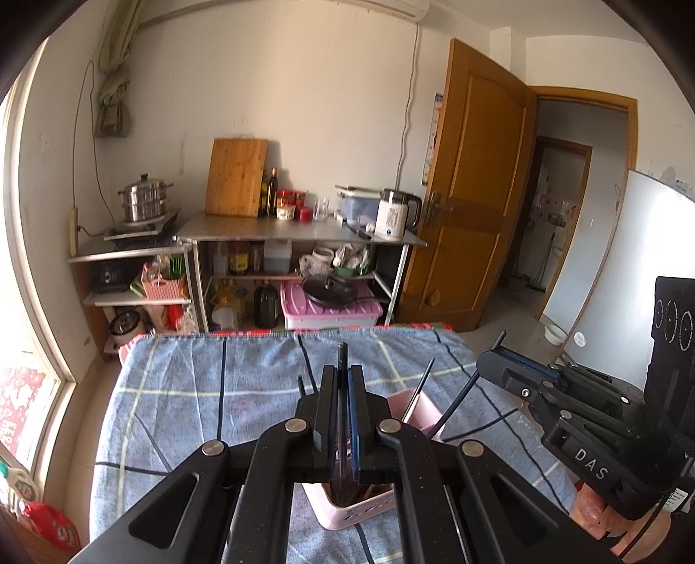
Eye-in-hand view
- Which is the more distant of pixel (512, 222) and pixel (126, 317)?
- Pixel (512, 222).
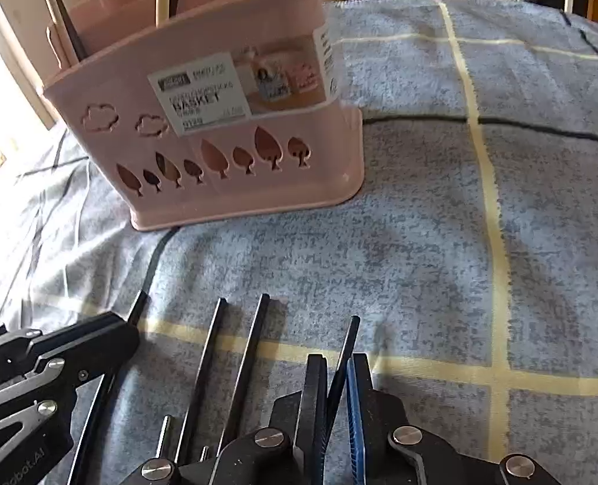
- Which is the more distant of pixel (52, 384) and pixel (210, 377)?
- Pixel (210, 377).
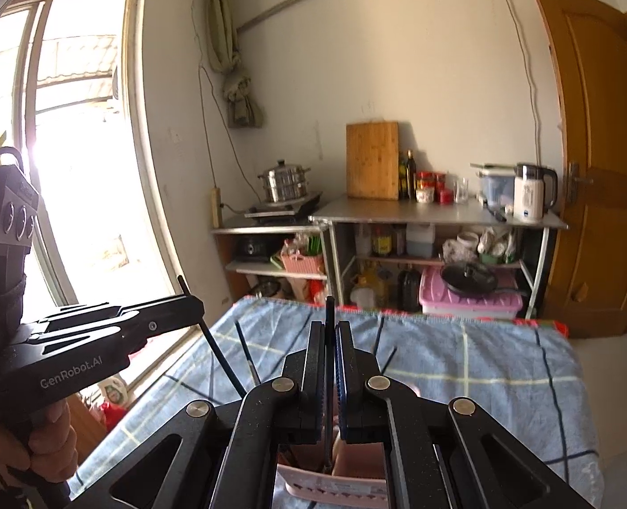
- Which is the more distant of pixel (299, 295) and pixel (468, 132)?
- Pixel (299, 295).
